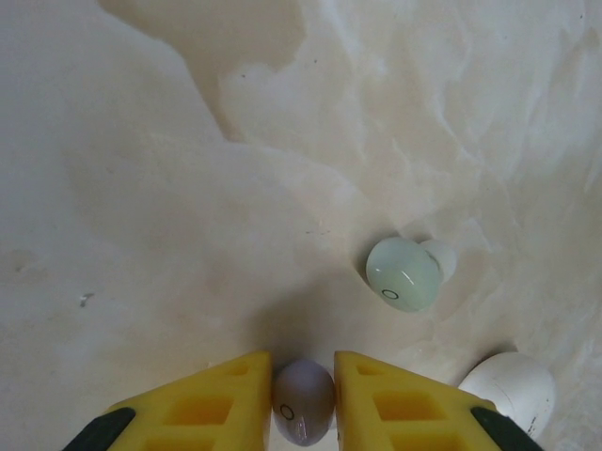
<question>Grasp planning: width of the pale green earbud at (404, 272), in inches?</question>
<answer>Something like 0.8 in.</answer>
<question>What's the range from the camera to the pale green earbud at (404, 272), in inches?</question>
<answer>3.3 in from the camera.</answer>
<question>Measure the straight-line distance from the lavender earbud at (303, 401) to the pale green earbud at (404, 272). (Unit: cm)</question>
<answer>It's about 3.8 cm.</answer>
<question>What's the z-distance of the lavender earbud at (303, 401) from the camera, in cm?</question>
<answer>Depth: 8.4 cm.</answer>
